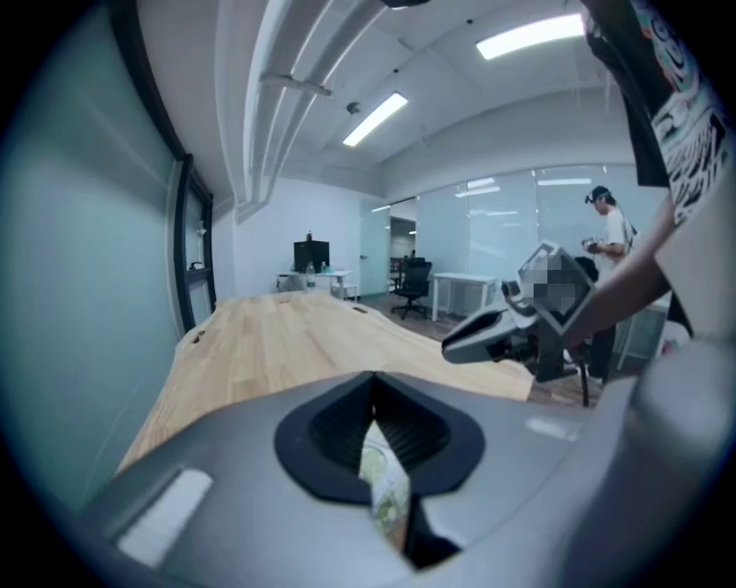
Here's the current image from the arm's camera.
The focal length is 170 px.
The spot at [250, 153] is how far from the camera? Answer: 142.0 centimetres.
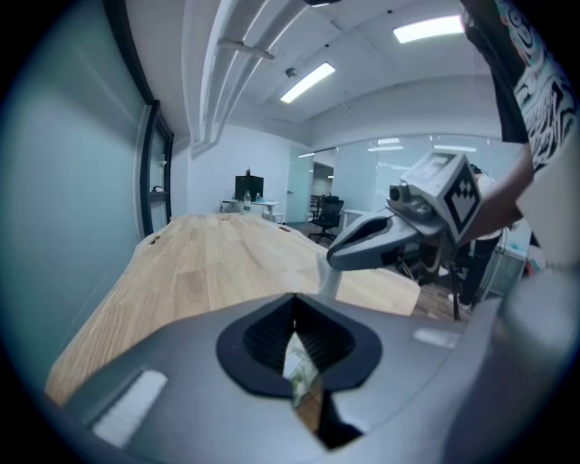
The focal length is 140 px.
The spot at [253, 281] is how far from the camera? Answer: 31.4 centimetres.
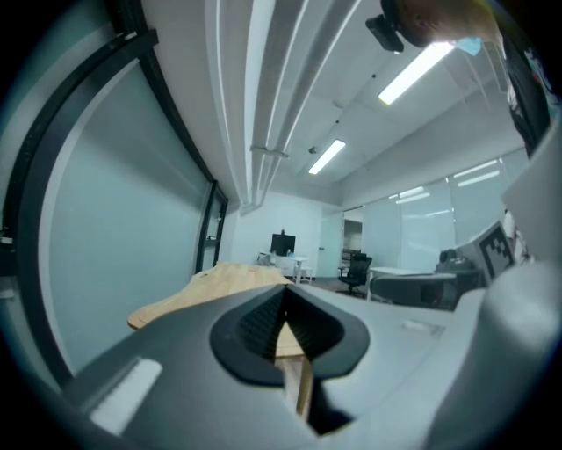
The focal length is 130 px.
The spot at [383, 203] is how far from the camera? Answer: 289.7 centimetres.
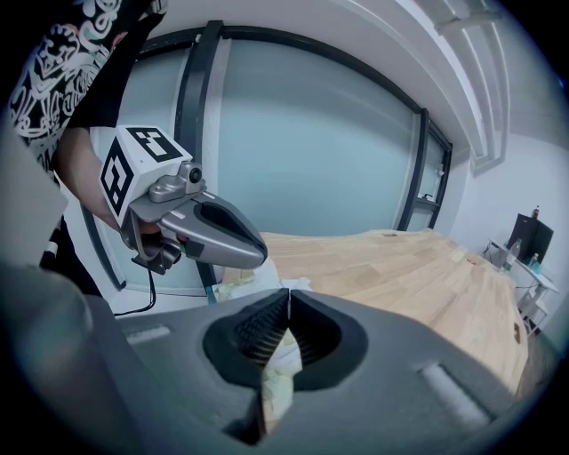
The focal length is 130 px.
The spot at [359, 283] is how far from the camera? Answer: 27.6 centimetres.
